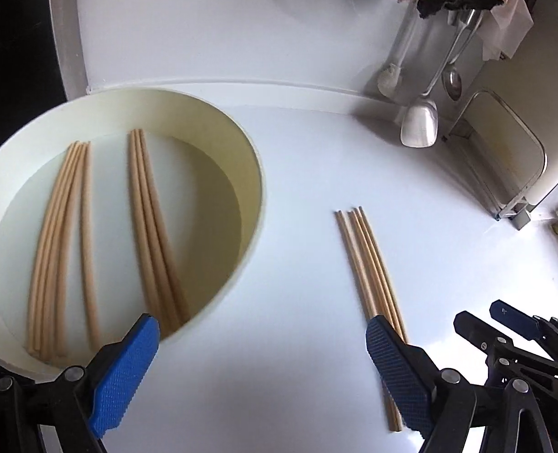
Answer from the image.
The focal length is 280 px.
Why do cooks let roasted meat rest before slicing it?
Resting helps the meat hold on to its juices, so less runs out when it is cut.

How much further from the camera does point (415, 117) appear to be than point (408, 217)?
Around 5.3 cm.

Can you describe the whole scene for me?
A large cream basin holding thin wooden sticks sits on the left of a white surface, and a few more sticks lie on the surface to its right. Metal utensils and a wire rack are near the back right. Black and blue robot parts show along the bottom edge.

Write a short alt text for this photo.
A robot's-eye view of a white surface with a large cream basin, some wooden sticks and metal utensils near the back.

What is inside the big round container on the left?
Several thin brown wooden sticks that look like chopsticks are inside it.

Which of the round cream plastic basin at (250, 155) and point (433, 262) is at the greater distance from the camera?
Point (433, 262).

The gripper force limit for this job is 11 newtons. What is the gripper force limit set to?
11 newtons.

